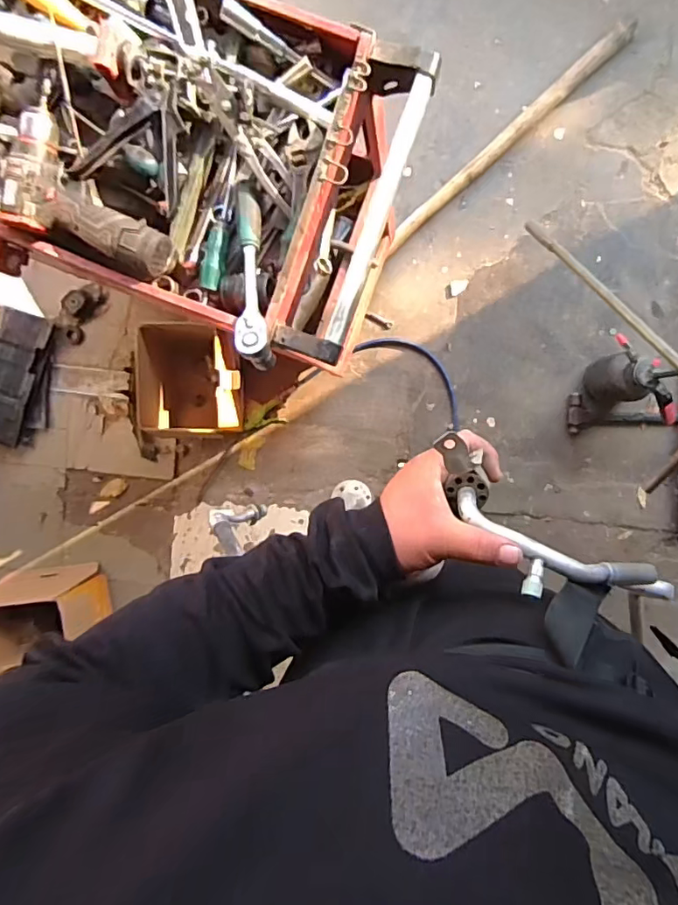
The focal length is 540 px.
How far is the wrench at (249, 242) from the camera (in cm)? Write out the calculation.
Edge pixels: (238, 185), (255, 367)
True span parallel to the image plane: about 23.2 cm
Span in pixels = sqrt((255 - 238)^2 + (367 - 185)^2) = 183 px
Depth = focal length * true span / span in pixels = 540 * 23.2 / 183 = 68.5 cm
